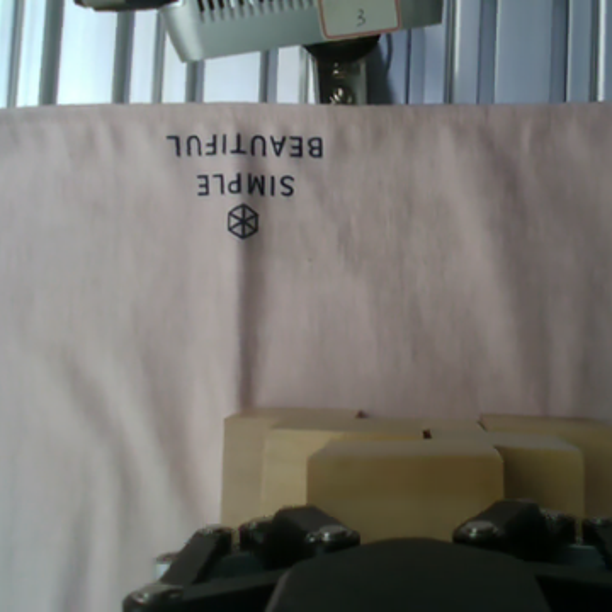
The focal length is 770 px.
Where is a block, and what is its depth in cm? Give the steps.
Pixel: (402, 490)
Edges: (308, 491), (502, 491)
Span in pixels = 502 - 308 = 194 px
True span: about 5.7 cm
Depth = focal length * true span / span in pixels = 770 * 5.7 / 194 = 22.6 cm
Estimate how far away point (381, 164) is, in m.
0.416
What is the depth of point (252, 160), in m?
0.413
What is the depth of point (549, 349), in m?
0.410
